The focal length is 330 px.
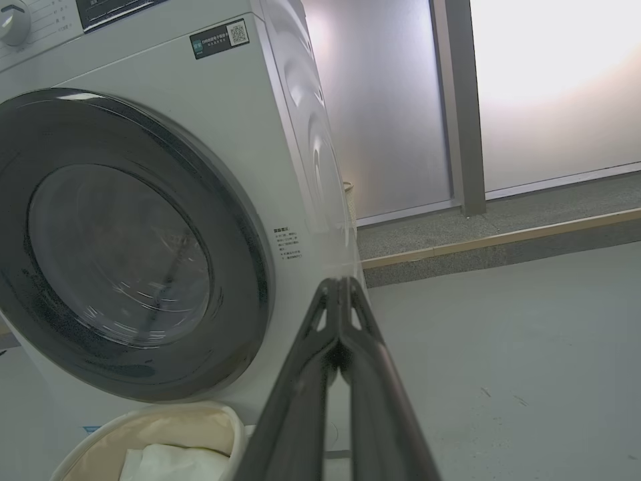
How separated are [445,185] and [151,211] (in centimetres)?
117.0

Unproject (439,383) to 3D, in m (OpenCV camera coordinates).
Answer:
(0.271, 0.329, 0.739)

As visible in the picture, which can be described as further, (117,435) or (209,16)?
(117,435)

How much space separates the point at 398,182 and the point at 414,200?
0.105 m

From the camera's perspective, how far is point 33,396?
1120 mm

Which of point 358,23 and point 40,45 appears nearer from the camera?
point 40,45

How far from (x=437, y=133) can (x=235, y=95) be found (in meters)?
1.077

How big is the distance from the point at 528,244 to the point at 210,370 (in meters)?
1.052

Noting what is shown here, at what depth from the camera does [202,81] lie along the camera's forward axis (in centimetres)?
38.7

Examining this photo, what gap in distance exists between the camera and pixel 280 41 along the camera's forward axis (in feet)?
1.439

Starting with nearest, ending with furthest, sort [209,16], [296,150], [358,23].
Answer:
[209,16], [296,150], [358,23]

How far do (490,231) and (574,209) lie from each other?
1.042ft

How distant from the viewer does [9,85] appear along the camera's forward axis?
0.417 metres

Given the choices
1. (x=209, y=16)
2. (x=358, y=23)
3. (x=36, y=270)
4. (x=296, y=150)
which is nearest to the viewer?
(x=209, y=16)

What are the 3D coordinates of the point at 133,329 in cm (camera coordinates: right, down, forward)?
(-33.2, 15.9, 60.1)

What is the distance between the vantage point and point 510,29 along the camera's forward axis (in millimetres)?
1114

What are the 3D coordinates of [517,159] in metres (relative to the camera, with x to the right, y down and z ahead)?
(0.795, -0.329, 1.283)

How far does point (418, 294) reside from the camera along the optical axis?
1.076 metres

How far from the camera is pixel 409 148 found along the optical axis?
4.305 feet

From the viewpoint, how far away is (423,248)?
1136mm

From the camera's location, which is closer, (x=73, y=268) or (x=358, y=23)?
(x=73, y=268)

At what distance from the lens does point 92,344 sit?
0.566 metres

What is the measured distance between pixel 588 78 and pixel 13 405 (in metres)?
2.311
